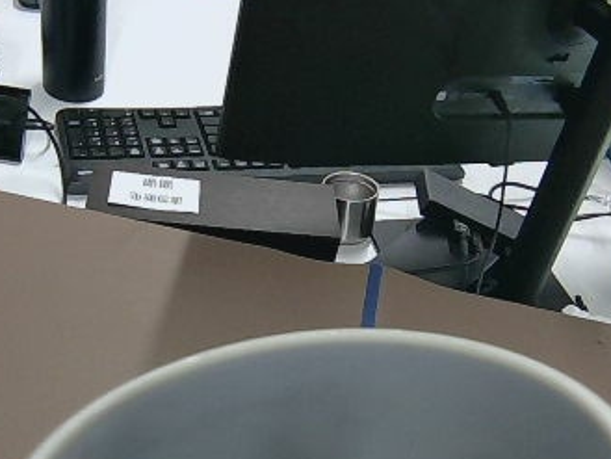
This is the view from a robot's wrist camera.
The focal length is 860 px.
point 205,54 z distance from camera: 112.6 cm
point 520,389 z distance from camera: 13.9 cm
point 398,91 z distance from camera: 70.4 cm
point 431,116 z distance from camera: 73.2 cm
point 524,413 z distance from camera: 13.8 cm
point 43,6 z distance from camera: 93.0 cm
